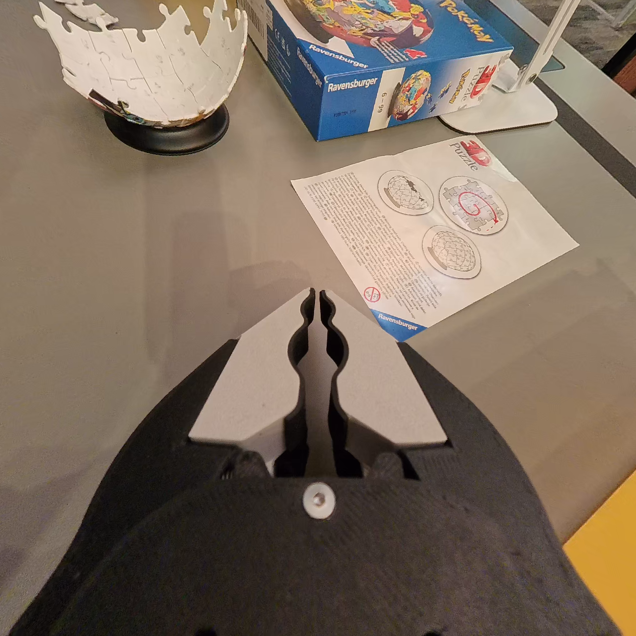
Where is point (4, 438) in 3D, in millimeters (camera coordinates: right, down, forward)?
(-145, 56, 124)

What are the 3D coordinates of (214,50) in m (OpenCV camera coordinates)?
(-0.080, -0.208, 0.207)

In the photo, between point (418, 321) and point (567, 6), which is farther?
point (567, 6)

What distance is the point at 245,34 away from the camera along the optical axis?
6.86 inches

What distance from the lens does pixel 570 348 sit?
0.193 m

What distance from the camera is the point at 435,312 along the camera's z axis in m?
0.187

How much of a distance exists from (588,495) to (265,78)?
1.333 feet

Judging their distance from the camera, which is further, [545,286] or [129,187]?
[545,286]

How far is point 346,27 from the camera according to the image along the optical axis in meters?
0.216

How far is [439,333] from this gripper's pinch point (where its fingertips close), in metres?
0.091

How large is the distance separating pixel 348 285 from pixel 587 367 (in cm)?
18.0

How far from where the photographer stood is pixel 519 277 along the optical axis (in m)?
0.212

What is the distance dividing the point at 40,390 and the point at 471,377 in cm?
24.1

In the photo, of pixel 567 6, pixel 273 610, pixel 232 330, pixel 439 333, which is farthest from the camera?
pixel 567 6

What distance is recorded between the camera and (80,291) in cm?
15.4

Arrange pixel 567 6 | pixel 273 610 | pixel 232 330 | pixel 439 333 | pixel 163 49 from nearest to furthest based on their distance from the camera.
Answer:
pixel 273 610
pixel 232 330
pixel 439 333
pixel 163 49
pixel 567 6

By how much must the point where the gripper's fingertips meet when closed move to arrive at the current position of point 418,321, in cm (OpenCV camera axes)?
(6.8, 1.7, 3.0)

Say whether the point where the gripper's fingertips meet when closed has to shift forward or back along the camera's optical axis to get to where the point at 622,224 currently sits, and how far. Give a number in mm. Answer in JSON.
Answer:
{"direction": "forward", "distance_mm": 104}

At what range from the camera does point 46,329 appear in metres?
0.144

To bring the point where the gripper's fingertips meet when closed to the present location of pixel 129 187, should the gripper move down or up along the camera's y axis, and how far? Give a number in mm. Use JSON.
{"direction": "up", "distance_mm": 76}

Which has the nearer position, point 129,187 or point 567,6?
point 129,187

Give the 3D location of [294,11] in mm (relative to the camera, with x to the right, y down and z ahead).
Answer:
(-19, -247, 215)

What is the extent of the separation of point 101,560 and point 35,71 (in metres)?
0.346

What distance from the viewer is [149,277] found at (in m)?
0.164

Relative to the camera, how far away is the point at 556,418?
0.171 metres

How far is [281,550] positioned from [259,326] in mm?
70

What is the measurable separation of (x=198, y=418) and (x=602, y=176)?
0.432 metres
